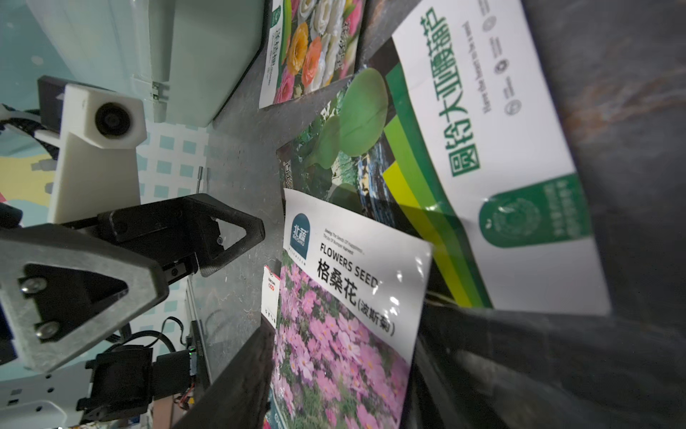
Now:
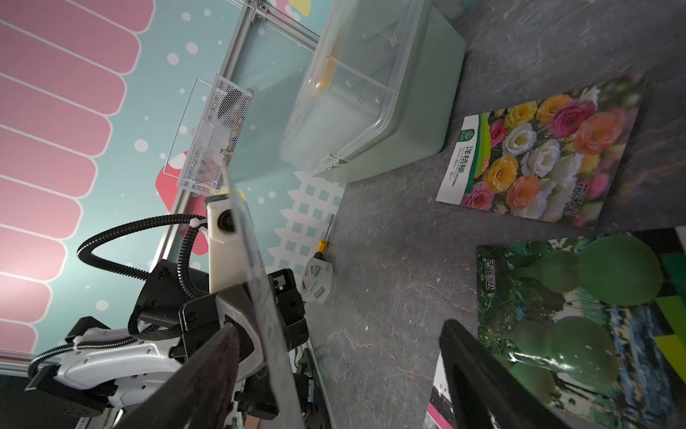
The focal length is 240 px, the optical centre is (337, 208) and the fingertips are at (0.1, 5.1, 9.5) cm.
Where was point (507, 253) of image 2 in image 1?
[298, 146]
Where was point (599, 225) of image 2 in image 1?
[356, 66]
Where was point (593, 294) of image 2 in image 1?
[347, 153]
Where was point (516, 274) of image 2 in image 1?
[305, 165]
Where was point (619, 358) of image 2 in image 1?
[364, 213]
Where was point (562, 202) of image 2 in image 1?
[334, 56]
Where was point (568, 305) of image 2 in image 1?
[334, 177]
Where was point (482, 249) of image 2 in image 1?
[280, 153]
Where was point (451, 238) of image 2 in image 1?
[270, 147]
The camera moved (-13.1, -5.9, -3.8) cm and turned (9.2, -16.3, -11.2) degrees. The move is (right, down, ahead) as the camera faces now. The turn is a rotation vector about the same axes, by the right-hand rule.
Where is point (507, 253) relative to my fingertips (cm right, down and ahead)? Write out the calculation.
Same point in image 1: (298, 146)
Lens distortion: small
Corrected for the turn = (298, 146) rotated by (-9.2, 16.3, 11.2) degrees = (375, 186)
Parallax in x = 375 - 507 = -132 px
Pixels from centre = 375 - 337 = 38 px
Depth = (focal length * move right - pixels from centre * move ahead) / parallax = (240 * (-13.1) - 38 * (-3.8)) / (-132) = (-3144 - (-144.4)) / (-132) = -2999.6 / (-132) = 22.7 cm
Right of the camera ≈ 16.2 cm
Down from the camera ≈ 4.0 cm
From the fingertips = (right, down, depth) - fingertips = (16.2, 4.0, 22.7) - (0.1, 5.1, 9.5) = (16.1, -1.1, 13.2) cm
Between the fingers? no
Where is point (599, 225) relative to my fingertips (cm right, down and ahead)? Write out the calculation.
Same point in image 1: (356, 66)
Lens distortion: small
Corrected for the turn = (356, 66) rotated by (-9.2, 16.3, 11.2) degrees = (448, 118)
Parallax in x = 448 - 599 = -151 px
Pixels from centre = 448 - 337 = 111 px
Depth = (focal length * move right - pixels from centre * move ahead) / parallax = (240 * (-13.1) - 111 * (-3.8)) / (-151) = (-3144 - (-421.8)) / (-151) = -2722.2 / (-151) = 18.0 cm
Right of the camera = (x - centre x) * depth / focal length = (599 - 337) * 18.0 / 240 = 19.6 cm
Down from the camera = (y - centre y) * depth / focal length = (225 - 208) * 18.0 / 240 = 1.3 cm
From the fingertips = (right, down, depth) - fingertips = (19.6, 1.3, 18.0) - (0.1, 5.1, 9.5) = (19.5, -3.8, 8.5) cm
Between the fingers? no
